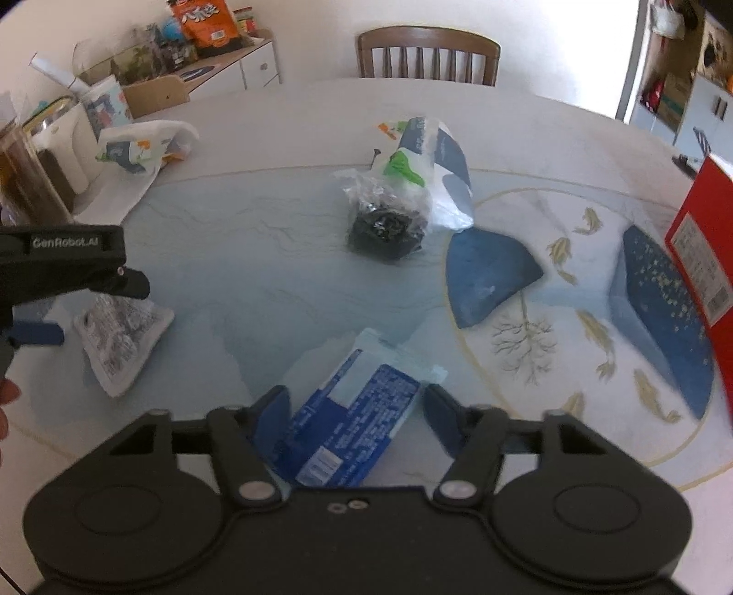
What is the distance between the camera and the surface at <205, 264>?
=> 23.6 centimetres.
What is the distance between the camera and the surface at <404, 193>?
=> 21.1 centimetres.
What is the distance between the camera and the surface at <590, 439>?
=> 6.7 centimetres.
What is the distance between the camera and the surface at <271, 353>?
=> 18.9 centimetres.
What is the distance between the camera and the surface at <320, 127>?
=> 35.7 centimetres.
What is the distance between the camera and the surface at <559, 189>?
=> 27.2 centimetres.
